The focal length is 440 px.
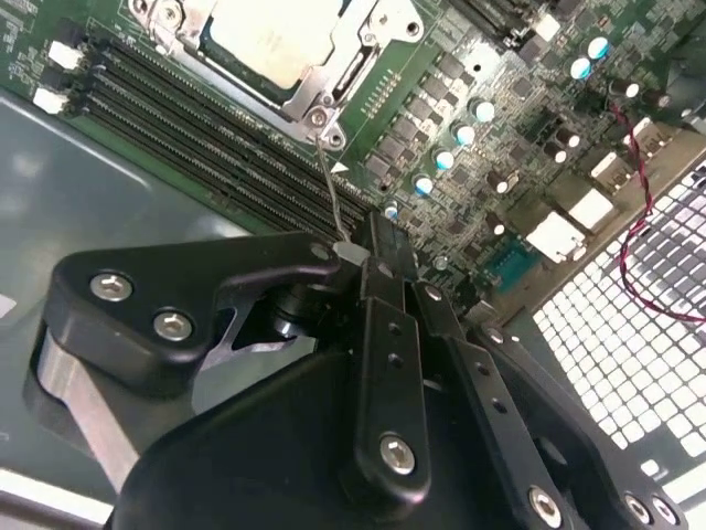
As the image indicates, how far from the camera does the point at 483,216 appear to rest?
0.731 ft

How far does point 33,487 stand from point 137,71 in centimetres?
16.3

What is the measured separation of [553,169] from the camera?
0.689ft

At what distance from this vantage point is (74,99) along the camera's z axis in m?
0.18

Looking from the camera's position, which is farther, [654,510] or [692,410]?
[692,410]

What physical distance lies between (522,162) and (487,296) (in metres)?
0.07

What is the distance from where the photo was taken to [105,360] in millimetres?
67

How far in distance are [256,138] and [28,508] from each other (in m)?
0.16

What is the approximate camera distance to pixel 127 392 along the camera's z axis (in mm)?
68

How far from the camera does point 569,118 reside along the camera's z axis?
198 mm

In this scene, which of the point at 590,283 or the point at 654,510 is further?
the point at 590,283

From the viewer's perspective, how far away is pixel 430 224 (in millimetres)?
224

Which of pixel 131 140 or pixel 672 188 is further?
pixel 131 140

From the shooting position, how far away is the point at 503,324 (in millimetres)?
219

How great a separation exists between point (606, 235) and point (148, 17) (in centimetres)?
21.4

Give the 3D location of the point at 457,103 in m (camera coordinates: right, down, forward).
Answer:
(0.047, -0.071, 0.194)

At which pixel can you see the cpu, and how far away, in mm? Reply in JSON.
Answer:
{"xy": [267, 42], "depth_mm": 174}

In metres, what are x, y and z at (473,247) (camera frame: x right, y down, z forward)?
(0.064, -0.008, 0.230)
